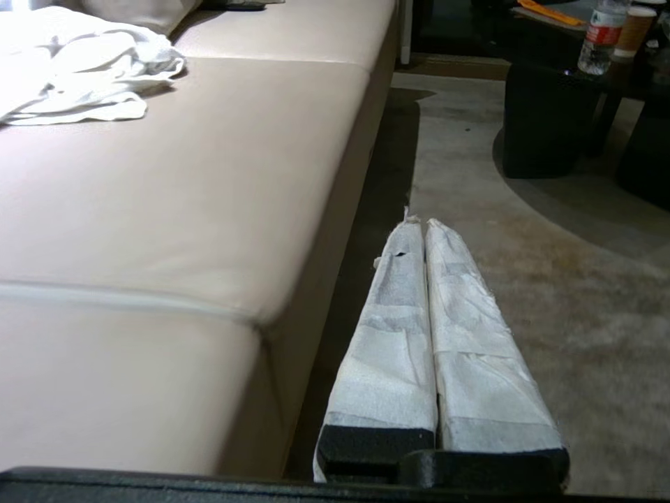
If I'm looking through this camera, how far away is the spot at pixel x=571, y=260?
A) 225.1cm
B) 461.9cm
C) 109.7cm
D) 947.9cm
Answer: C
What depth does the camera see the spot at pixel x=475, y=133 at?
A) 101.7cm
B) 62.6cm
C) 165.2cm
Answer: C
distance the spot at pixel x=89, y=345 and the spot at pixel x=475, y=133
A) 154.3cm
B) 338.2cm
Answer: A
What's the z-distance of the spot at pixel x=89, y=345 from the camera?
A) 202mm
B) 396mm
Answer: B
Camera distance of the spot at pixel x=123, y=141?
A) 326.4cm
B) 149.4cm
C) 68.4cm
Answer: C
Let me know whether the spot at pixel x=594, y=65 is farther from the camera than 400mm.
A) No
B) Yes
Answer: B
